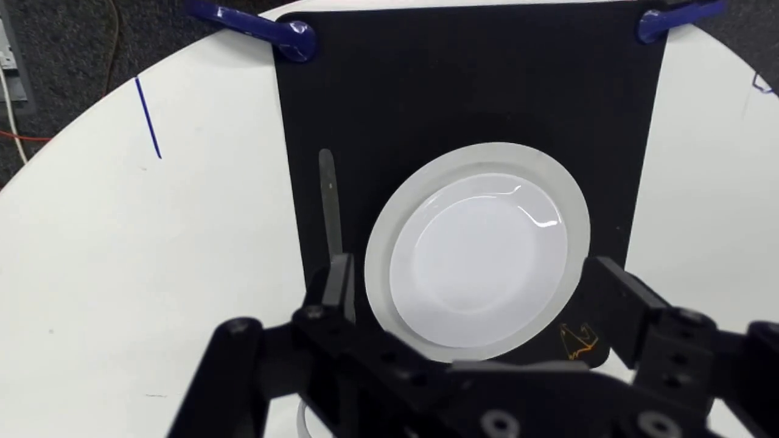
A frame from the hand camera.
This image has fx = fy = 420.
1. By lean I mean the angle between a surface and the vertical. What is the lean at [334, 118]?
90 deg
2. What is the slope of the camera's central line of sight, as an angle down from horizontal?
66 deg
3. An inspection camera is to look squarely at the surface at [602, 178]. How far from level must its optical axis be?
89 deg
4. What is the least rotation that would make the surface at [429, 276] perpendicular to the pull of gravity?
4 deg
